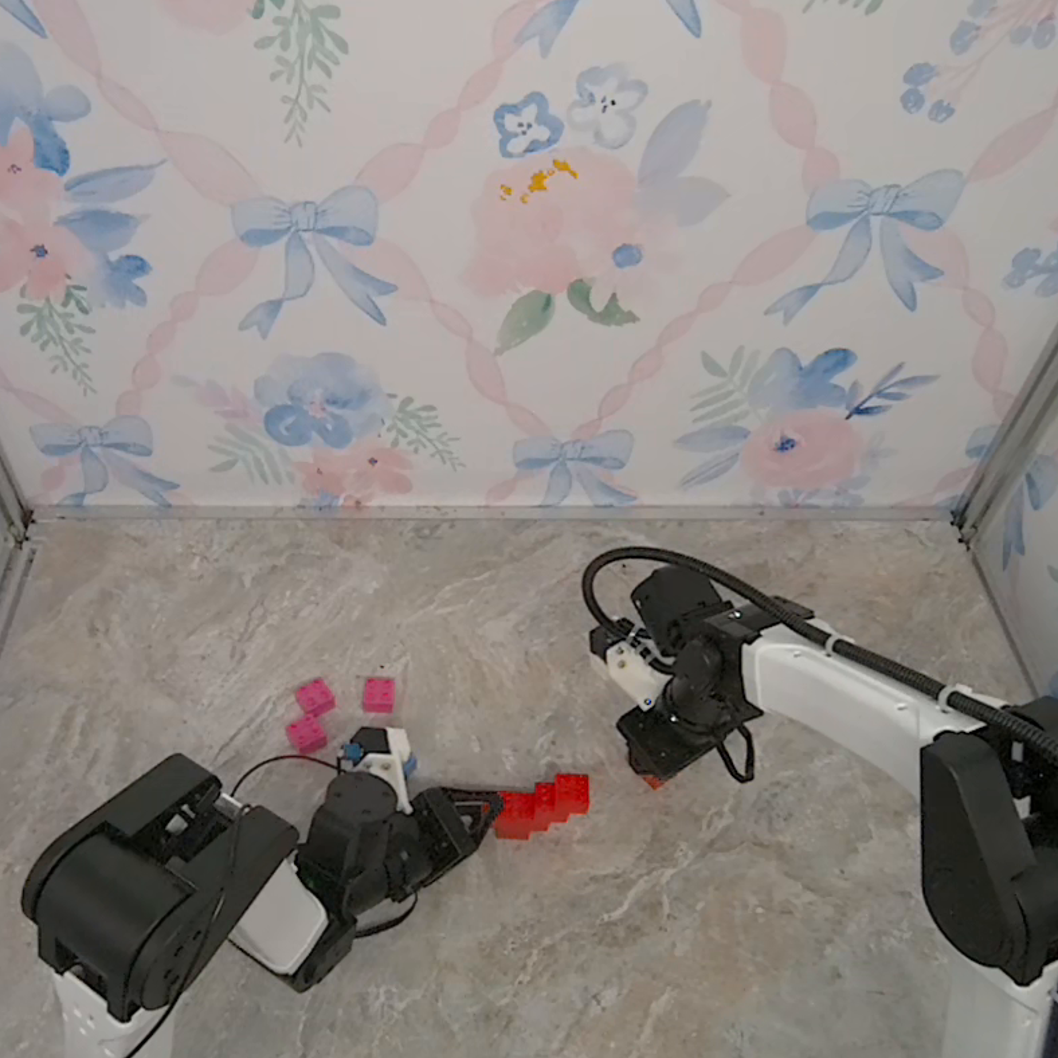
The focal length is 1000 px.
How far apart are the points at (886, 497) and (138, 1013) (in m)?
1.086
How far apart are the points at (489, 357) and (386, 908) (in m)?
0.595
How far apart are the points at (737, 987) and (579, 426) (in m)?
0.632
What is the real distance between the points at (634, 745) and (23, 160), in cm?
77.1
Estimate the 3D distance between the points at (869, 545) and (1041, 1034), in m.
0.727
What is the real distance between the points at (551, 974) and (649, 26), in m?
0.817
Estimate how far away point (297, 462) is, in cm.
120.7
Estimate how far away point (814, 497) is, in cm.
126.1
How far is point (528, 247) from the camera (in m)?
1.000
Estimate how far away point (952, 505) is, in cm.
126.1
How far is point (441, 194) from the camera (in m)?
0.954
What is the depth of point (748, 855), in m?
0.953
